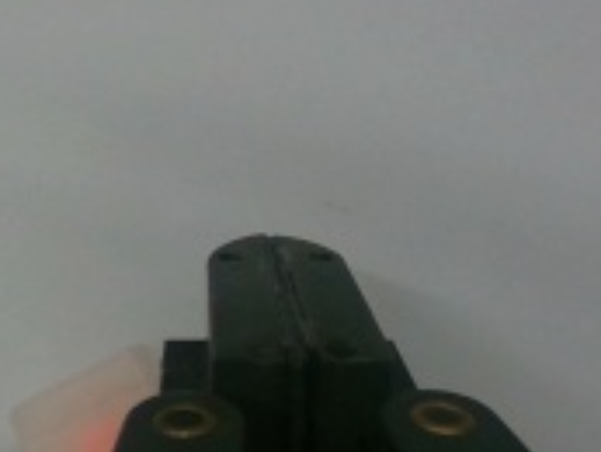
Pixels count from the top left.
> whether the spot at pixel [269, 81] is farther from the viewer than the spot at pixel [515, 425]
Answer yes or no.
Yes.
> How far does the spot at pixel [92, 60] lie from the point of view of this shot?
Its depth is about 15.0 cm.
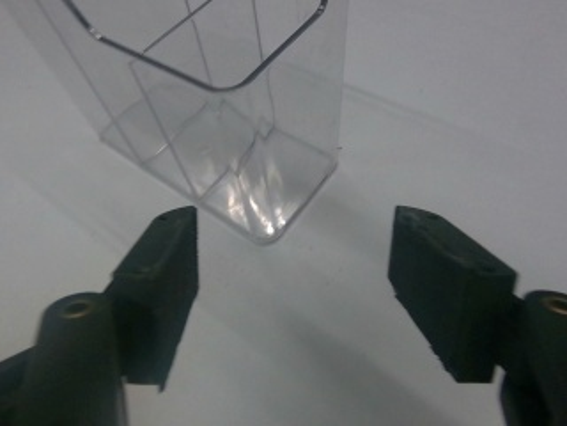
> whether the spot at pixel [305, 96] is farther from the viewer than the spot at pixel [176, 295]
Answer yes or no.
Yes.
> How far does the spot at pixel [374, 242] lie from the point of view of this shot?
Its depth is about 16.6 cm.
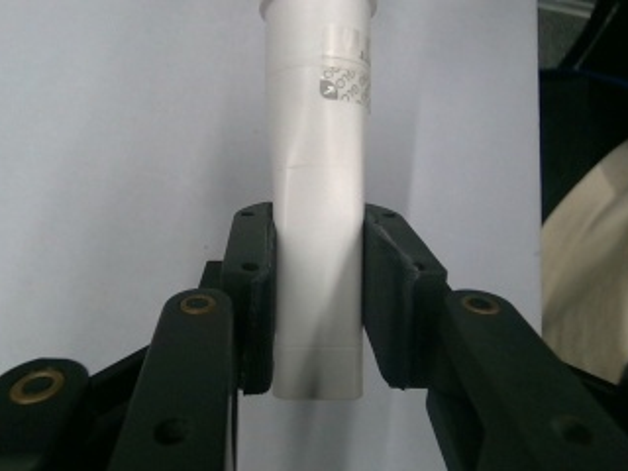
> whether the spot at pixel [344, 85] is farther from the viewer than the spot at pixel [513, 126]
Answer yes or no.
No.
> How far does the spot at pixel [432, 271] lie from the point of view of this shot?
Its depth is about 7.0 cm.
